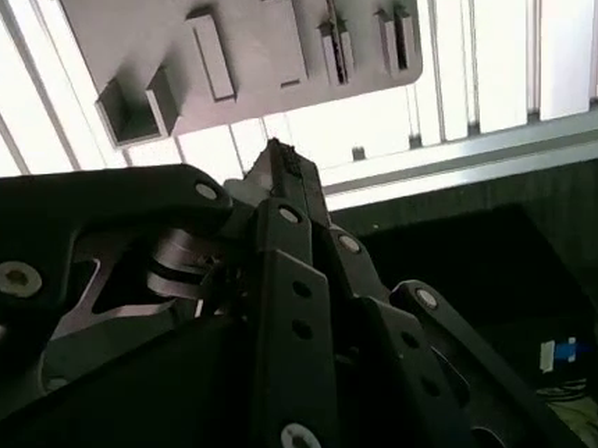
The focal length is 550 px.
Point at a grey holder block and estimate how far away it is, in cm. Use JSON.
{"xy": [202, 22], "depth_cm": 32.7}
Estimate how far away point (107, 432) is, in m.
0.063
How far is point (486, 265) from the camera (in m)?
1.217
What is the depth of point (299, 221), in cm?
12.3
